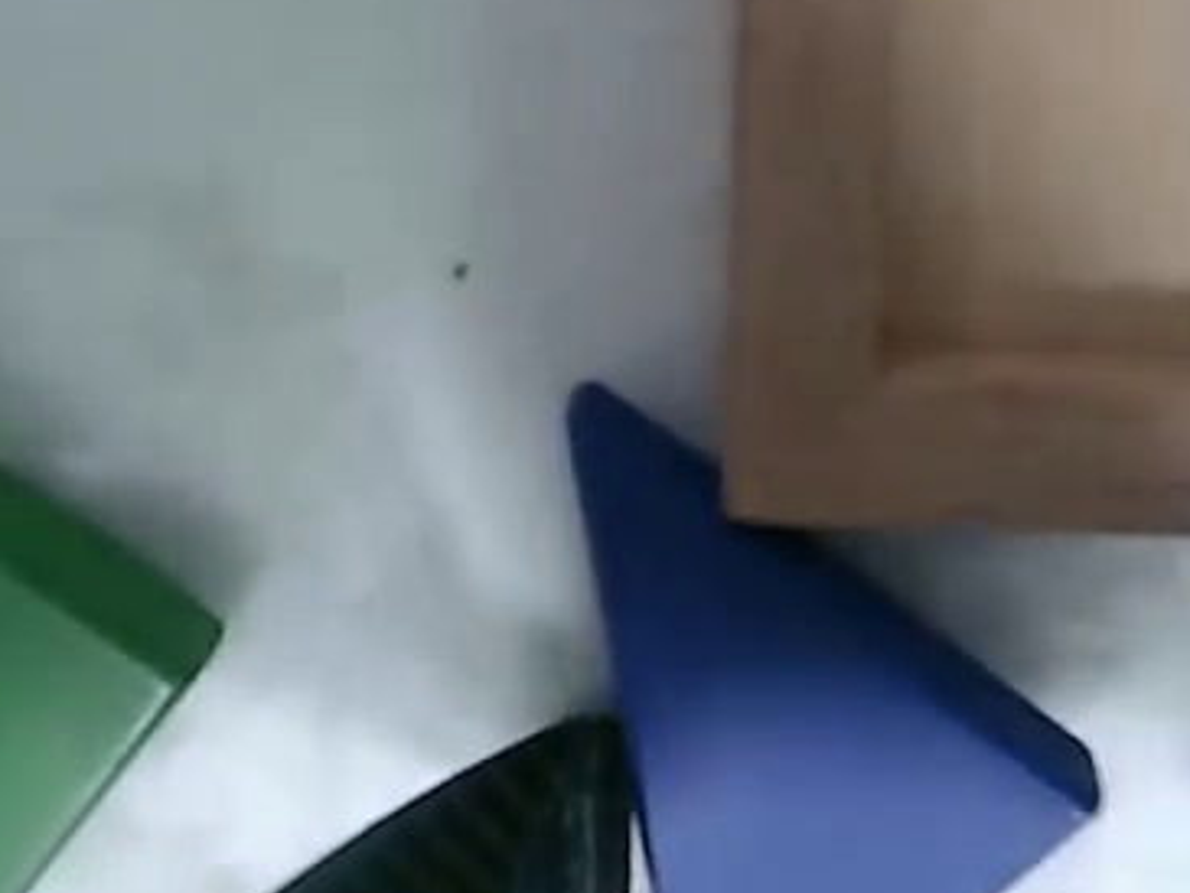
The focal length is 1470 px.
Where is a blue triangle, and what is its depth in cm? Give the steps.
Position in the image: (846, 783)
Endpoints: (634, 760), (1009, 691)
Size in the image = √((1009 - 634)² + (760 - 691)²) = 381 px
True size ≈ 2.7 cm
Depth = focal length × true size / size in the image = 1470 × 2.7 / 381 = 10.4 cm
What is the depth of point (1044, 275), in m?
0.094
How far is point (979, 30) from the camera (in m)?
0.088
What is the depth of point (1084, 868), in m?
0.115
